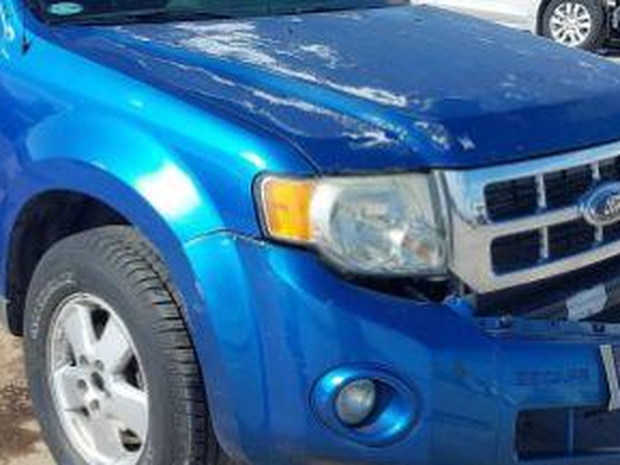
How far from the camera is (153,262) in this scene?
8.76ft

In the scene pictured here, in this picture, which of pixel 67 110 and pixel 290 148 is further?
pixel 67 110

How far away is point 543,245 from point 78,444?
56.5 inches

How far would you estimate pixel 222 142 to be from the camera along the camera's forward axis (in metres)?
2.46

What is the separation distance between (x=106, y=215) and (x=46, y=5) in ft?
2.30

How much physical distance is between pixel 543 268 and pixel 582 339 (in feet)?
0.64

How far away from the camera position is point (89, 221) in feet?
10.2

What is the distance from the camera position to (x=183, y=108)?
257 cm

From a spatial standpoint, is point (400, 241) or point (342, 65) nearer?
point (400, 241)

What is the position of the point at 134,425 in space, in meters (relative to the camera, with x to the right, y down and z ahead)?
(-0.47, 0.51, 2.84)

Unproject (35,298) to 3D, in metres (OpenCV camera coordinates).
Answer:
(-0.79, 0.19, 3.04)

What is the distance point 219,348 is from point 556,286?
0.91m

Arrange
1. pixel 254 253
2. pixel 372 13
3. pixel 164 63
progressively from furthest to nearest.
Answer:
pixel 372 13 → pixel 164 63 → pixel 254 253

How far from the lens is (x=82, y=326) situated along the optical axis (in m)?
2.94

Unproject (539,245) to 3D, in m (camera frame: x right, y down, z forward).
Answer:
(0.57, 0.03, 2.67)

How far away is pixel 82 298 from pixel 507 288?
3.74ft

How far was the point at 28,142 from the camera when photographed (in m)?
2.95

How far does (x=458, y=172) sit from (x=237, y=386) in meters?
0.71

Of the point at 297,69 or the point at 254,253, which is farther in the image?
the point at 297,69

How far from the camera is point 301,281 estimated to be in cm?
235

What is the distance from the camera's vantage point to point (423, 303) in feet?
8.00

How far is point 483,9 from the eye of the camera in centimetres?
1230

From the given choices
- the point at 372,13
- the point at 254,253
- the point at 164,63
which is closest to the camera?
the point at 254,253
